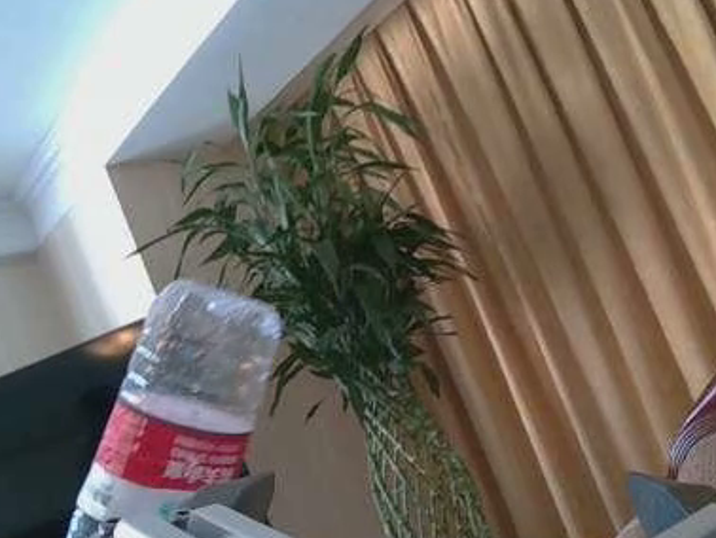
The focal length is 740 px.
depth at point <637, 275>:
2.29 metres
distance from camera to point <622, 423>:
2.42 metres
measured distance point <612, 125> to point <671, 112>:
0.19 metres
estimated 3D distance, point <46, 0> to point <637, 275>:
1.94 metres
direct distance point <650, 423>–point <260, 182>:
1.48 metres
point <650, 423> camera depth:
2.36 metres
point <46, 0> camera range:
2.23 metres
